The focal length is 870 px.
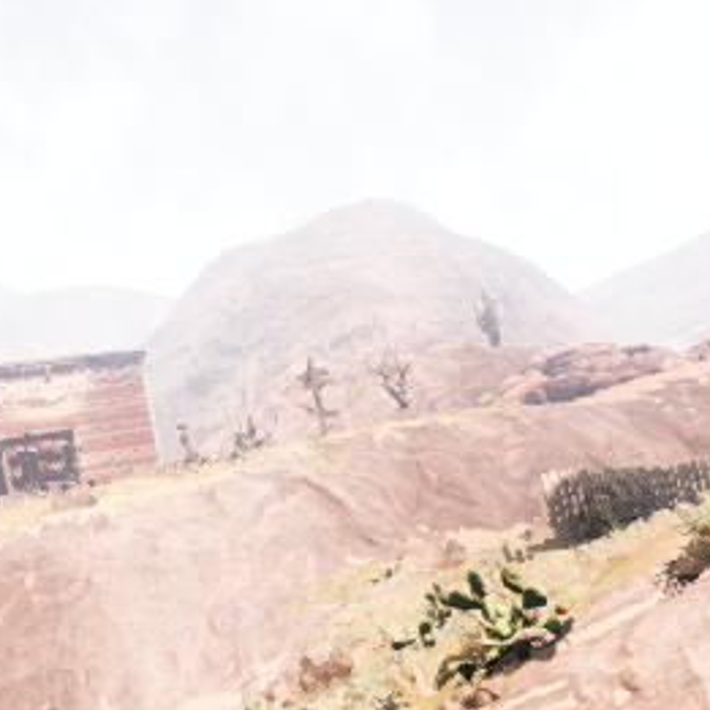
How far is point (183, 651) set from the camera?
64.4 ft

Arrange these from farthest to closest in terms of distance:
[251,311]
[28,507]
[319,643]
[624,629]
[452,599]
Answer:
[251,311], [28,507], [319,643], [452,599], [624,629]

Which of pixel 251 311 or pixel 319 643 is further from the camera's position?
pixel 251 311

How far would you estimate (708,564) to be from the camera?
4.56 m

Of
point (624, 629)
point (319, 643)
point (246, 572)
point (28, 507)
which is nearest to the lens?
point (624, 629)

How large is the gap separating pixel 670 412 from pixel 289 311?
45.2 m

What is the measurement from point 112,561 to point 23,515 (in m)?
6.49

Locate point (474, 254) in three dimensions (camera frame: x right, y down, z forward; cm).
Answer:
(1028, -826, 8299)

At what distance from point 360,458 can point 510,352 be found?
30853 millimetres

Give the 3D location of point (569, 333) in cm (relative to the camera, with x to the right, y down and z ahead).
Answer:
(1772, -113, 7750)

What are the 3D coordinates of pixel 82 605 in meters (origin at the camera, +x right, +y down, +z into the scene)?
(-6.88, 6.30, 20.62)

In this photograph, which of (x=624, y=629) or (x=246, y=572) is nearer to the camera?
(x=624, y=629)

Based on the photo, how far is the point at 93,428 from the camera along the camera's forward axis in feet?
130

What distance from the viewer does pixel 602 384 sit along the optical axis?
4061cm

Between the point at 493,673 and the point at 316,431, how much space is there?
49837 millimetres

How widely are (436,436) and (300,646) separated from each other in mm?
16679

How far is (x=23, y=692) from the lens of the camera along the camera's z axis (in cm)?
1855

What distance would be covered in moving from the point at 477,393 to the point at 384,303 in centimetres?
1971

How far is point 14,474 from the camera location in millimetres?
37811

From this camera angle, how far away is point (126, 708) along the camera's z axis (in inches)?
699

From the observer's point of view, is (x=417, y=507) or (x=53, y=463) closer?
(x=417, y=507)

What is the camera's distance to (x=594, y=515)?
12062mm

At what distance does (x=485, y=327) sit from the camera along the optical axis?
58.5 meters
